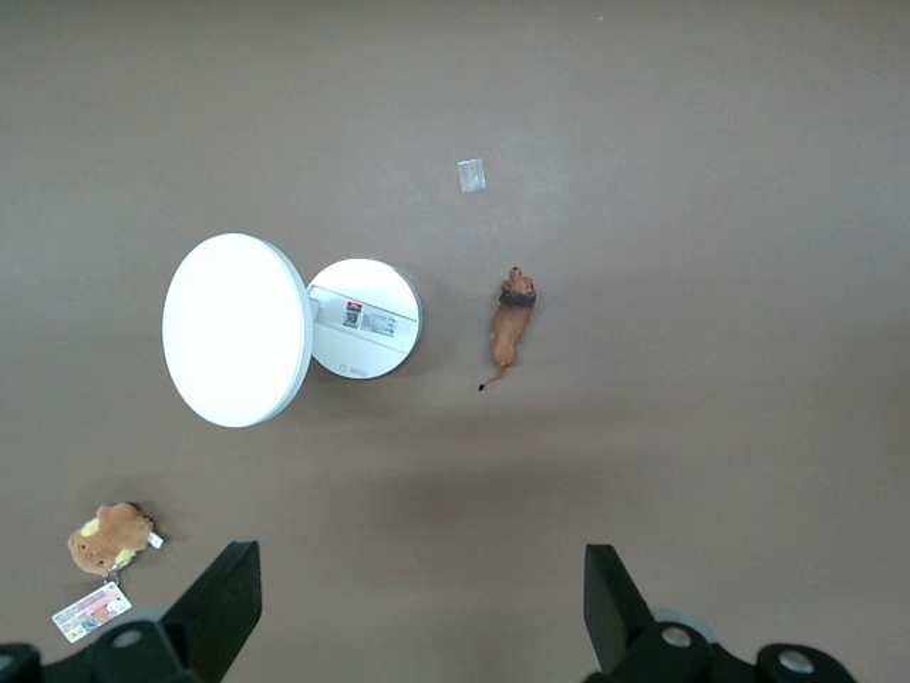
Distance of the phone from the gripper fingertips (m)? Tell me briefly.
The camera can't see the phone from here.
Where in the image do you see a white disc stand, and how far from the camera (in m)?
(x=364, y=315), 0.537 metres
Locate the lion statue and estimate the distance from the camera (m).
(x=509, y=325), 0.525 metres
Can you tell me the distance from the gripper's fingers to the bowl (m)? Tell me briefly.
I don't see the bowl anywhere in the frame.
